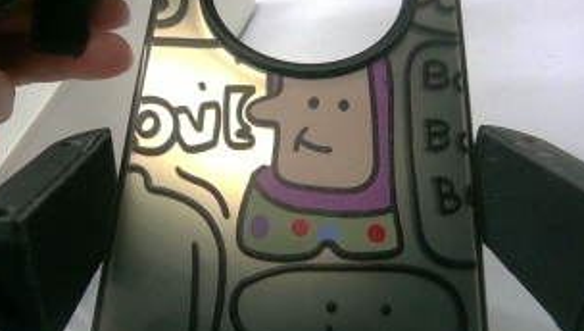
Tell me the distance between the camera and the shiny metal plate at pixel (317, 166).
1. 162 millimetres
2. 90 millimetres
2
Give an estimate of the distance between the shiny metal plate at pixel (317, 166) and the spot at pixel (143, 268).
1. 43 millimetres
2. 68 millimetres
1
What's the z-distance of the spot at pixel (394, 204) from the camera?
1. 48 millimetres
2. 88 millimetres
2
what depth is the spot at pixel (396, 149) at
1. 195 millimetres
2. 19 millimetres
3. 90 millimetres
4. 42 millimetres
3
